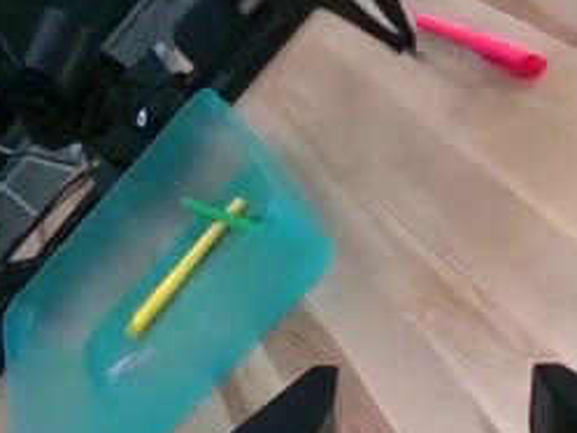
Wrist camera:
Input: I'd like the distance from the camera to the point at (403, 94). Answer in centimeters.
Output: Approx. 53.0cm
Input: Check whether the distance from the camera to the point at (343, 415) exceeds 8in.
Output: Yes
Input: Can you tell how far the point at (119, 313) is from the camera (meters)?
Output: Approx. 0.636m
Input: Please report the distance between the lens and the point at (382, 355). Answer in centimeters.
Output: Approx. 41.9cm
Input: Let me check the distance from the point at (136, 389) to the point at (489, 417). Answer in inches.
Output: Approx. 11.0in
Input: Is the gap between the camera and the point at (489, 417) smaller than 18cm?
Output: No
